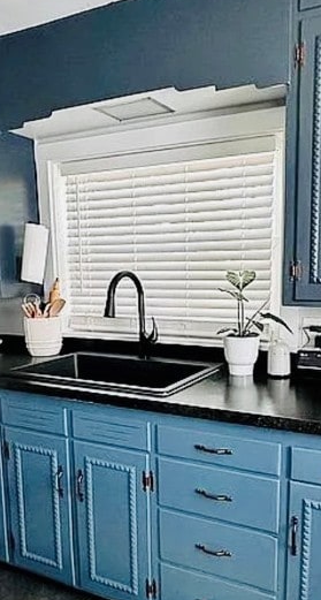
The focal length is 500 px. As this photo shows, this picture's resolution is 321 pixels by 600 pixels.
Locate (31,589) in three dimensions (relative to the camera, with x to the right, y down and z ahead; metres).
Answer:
(-0.55, 1.23, 2.07)

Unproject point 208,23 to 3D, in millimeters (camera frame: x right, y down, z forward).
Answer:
(174, -977, 1836)

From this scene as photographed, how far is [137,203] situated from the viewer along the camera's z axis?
8.26ft

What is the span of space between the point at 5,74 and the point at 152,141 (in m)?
0.71

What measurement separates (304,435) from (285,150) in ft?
3.22

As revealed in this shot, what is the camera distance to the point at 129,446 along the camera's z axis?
175 cm

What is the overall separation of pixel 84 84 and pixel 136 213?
643mm

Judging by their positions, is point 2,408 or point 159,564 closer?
point 159,564

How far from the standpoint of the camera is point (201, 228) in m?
2.34

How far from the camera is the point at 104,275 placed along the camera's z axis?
8.69 feet

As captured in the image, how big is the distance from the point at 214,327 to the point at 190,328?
0.13 meters

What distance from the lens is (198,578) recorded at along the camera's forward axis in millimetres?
1665

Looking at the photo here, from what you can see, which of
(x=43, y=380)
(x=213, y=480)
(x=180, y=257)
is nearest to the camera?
(x=213, y=480)

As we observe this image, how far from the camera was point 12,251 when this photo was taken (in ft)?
8.56

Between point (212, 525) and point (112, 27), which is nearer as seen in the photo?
point (212, 525)

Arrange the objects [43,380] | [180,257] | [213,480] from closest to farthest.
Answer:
1. [213,480]
2. [43,380]
3. [180,257]

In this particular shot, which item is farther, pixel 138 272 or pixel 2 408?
pixel 138 272

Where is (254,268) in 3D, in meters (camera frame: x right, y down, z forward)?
(0.42, -0.14, 2.23)

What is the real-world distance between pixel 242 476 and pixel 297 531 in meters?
0.23

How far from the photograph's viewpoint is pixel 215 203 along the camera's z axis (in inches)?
90.4

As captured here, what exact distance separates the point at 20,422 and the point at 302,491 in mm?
1152

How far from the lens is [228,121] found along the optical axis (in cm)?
220

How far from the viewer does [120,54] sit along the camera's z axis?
6.58 ft
